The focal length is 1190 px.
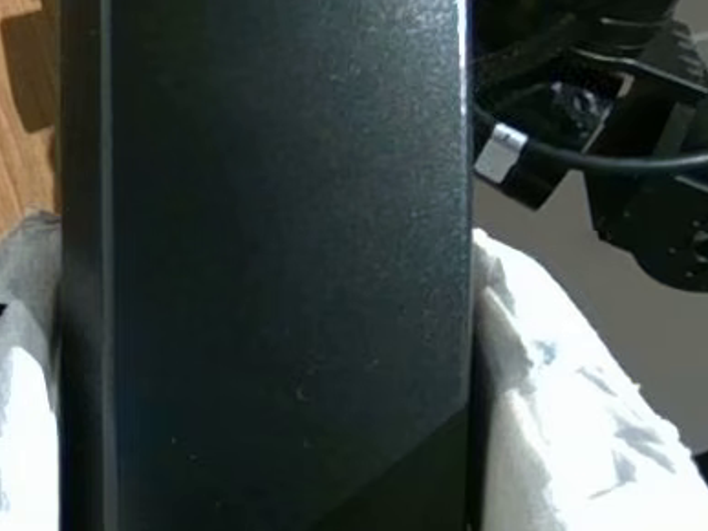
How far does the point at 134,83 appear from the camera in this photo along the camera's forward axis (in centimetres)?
11.0

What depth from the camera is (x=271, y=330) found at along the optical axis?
112mm

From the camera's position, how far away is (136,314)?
110 mm

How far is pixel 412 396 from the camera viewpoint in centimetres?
11.6

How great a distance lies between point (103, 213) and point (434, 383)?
0.116 ft

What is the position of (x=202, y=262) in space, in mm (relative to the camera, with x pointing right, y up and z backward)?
(-15, 0, -111)

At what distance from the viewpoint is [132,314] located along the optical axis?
0.11 metres

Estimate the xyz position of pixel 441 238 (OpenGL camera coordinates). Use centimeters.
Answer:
(0.8, 0.2, -11.7)

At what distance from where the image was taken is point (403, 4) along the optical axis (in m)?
0.12

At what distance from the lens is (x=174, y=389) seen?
0.362 ft

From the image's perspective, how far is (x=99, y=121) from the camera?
109mm

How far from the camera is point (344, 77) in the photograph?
115 mm

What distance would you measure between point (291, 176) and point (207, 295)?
0.01 m

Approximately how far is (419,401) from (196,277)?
0.96 inches

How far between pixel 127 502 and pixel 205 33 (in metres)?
0.04

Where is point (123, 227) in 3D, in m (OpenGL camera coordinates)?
(-0.022, 0.003, -0.109)
